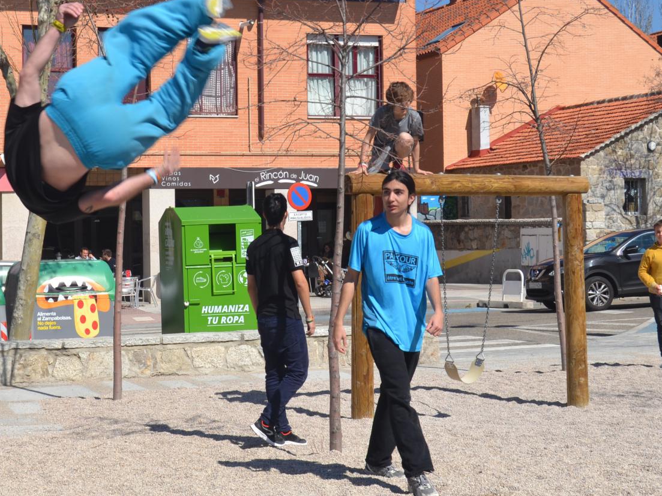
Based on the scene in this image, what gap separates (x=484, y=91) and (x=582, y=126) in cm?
411

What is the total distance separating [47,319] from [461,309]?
41.6 feet

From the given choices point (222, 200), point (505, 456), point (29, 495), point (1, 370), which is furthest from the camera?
point (222, 200)

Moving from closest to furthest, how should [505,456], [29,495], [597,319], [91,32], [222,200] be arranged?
1. [29,495]
2. [505,456]
3. [91,32]
4. [597,319]
5. [222,200]

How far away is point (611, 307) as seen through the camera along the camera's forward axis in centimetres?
2479

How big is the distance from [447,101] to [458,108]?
504cm

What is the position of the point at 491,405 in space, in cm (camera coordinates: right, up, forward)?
(154, -151, 1063)

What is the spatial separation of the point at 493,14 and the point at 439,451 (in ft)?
97.1

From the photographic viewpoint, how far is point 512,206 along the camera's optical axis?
3205cm

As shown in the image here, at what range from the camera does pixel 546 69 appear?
126 feet

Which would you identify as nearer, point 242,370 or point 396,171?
point 396,171

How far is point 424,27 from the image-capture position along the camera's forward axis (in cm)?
1555

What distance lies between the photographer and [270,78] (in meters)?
27.7

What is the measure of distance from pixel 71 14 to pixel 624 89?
123 ft

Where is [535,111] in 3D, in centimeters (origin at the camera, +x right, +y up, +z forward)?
(312, 210, 1692)

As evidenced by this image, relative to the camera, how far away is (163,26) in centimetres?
445

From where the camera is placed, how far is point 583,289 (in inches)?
407

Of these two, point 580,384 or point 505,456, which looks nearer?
point 505,456

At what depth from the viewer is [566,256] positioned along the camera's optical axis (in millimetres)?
10313

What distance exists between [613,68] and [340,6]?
3248 cm

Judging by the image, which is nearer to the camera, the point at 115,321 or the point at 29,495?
the point at 29,495

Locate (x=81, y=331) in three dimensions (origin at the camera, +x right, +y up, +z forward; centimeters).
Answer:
(-322, -109, 1377)

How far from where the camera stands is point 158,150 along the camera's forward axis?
2353 centimetres
